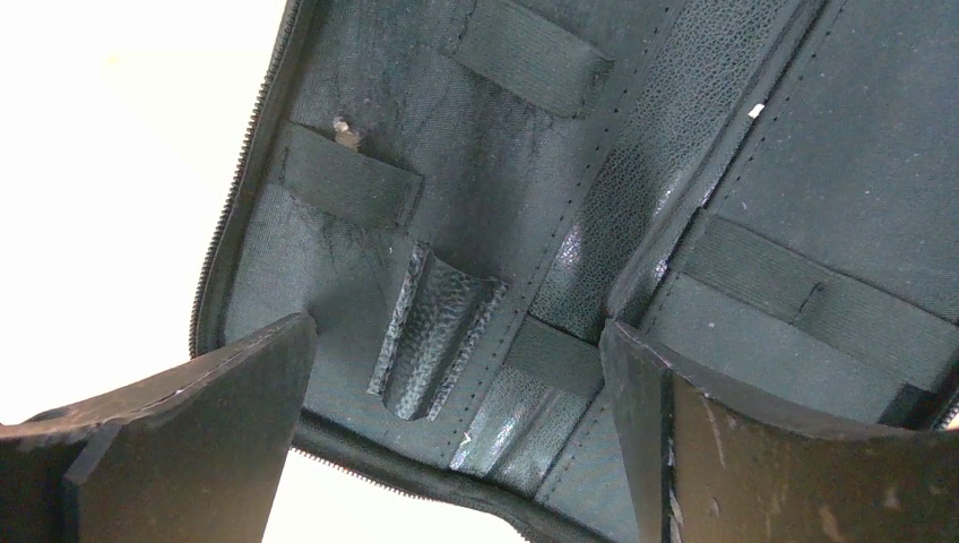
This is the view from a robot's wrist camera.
In which direction and by how much should the end effector translate sideways to align with the black zippered case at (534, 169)? Tell me briefly.
Answer:
Around 2.2cm to the right.
Would the gripper still be short of the black zippered case after advancing 4cm in the direction it points?
Answer:
No.
